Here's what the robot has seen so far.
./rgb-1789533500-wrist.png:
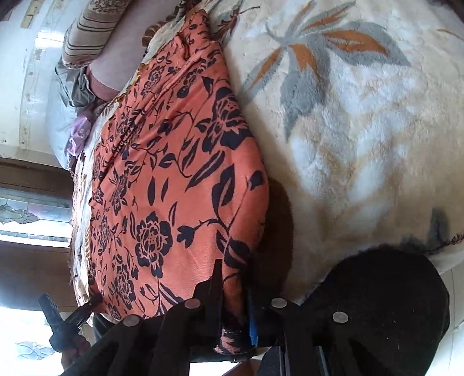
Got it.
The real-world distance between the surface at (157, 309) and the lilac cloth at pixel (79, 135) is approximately 0.795 m.
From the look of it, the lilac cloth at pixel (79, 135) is 0.629 m from the camera.
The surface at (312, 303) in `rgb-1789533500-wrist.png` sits 0.093 m from the camera.
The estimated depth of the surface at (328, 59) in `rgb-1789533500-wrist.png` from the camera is 0.105 m.
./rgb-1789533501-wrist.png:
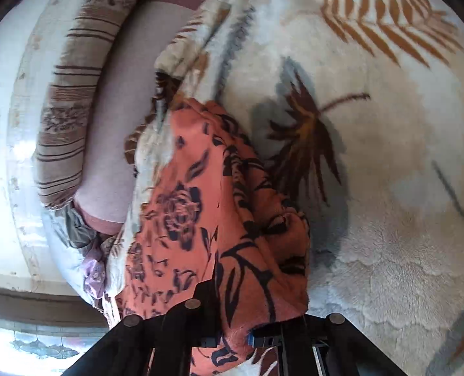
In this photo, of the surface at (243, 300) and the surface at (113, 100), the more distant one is the surface at (113, 100).
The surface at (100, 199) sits 0.484 m from the camera.
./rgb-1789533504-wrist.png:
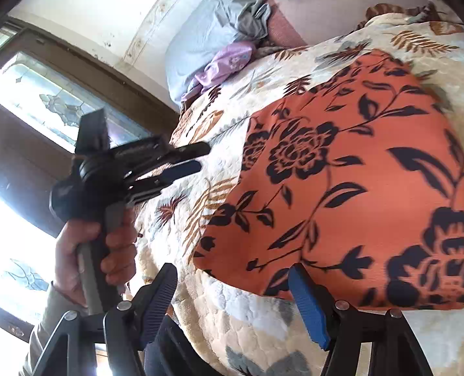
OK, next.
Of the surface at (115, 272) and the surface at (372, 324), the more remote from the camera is the surface at (115, 272).
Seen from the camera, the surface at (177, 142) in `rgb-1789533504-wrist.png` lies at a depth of 0.678 m.
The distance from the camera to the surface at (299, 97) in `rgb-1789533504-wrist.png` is 0.225 m.
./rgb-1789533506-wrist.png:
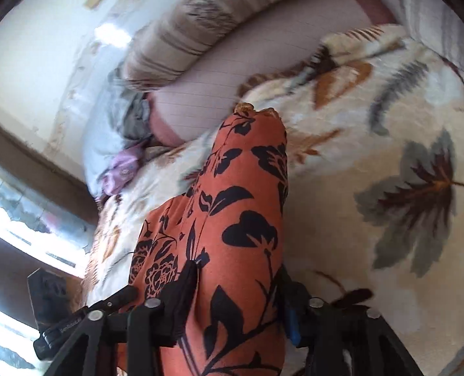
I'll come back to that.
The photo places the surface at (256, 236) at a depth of 0.097 m.
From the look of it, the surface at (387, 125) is 0.192 m from the camera.
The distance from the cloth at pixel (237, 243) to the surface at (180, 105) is 0.509 m.
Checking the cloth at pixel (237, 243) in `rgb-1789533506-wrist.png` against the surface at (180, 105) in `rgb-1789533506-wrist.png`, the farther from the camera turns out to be the surface at (180, 105) in `rgb-1789533506-wrist.png`.
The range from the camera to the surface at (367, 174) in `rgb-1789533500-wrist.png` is 0.088 m.
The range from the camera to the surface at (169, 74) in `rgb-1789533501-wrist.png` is 0.319 m.
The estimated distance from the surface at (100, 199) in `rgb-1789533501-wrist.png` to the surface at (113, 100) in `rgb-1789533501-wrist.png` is 0.281 m.
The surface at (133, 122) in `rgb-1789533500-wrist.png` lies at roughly 0.318 m from the camera.
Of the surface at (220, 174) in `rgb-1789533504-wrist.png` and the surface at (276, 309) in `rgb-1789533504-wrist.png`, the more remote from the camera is the surface at (220, 174) in `rgb-1789533504-wrist.png`.
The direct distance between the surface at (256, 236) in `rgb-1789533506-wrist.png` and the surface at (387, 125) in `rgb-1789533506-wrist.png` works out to 0.237 m.
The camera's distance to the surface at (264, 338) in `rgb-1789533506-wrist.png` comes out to 0.069 m.
